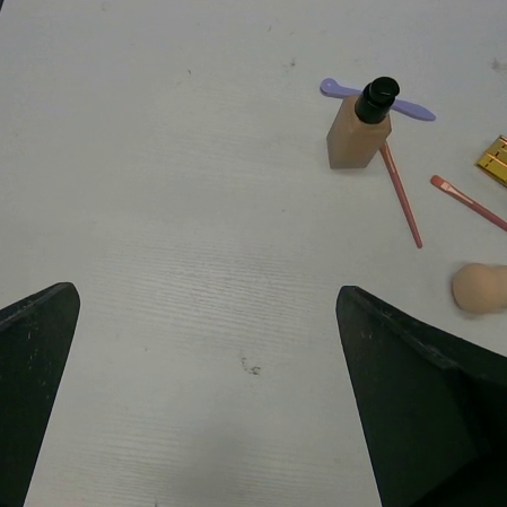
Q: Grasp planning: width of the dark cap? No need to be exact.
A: Around 20 millimetres.
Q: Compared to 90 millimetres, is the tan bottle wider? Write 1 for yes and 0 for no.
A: 0
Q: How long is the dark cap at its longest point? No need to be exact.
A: Around 31 millimetres.
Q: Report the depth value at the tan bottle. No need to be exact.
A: Around 314 millimetres.
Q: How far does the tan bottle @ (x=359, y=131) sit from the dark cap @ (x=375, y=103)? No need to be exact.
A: Around 27 millimetres.
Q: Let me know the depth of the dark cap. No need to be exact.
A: Around 291 millimetres.
